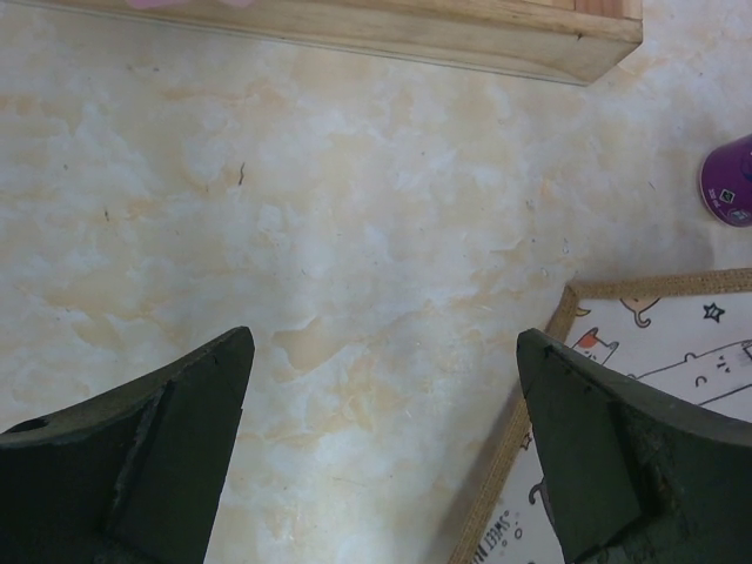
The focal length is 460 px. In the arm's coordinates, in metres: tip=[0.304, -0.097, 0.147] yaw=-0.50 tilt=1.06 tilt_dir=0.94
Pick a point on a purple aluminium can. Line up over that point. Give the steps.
Purple aluminium can: at (726, 169)
Going straight down, the gripper lands at: (338, 351)
Offset right in the picture ≈ 0.278 m
Offset up in the picture ≈ 0.131 m
Picture right, in the arm's axes = (cos(yaw), sin(yaw)) = (cos(-0.50), sin(-0.50)) = (0.878, -0.479)
Picture up, in the arm's axes = (-sin(yaw), cos(yaw)) = (0.479, 0.878)
Move = offset right × picture right + offset up × picture up = 0.278 × (0.878, -0.479) + 0.131 × (0.479, 0.878) = (0.307, -0.018) m
Goal = tip + move = (0.304, -0.097) + (0.307, -0.018) = (0.611, -0.115) m
Distance to move = √(0.307² + (-0.018)²) = 0.308 m
Lined up before the move (within 0.02 m)? 0.308 ≥ 0.02, so no
